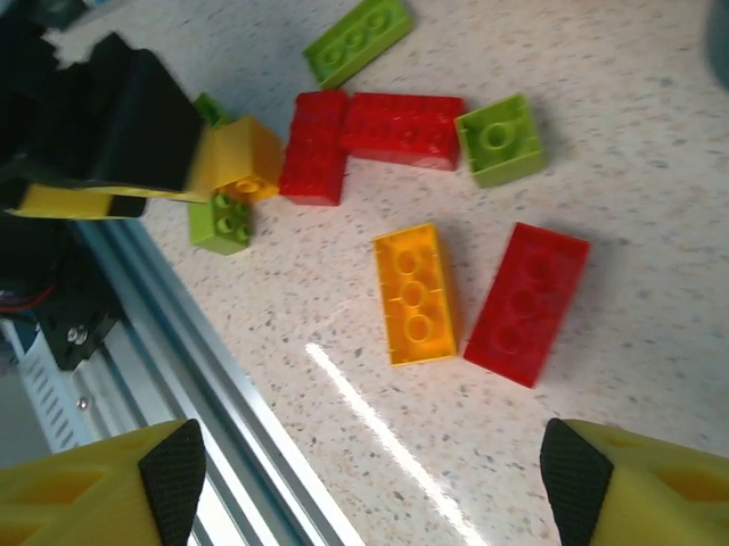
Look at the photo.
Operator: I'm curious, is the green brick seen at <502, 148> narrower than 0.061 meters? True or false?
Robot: true
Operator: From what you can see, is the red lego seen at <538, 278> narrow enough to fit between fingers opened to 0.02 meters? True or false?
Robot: false
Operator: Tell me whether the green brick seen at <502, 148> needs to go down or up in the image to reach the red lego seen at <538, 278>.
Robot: down
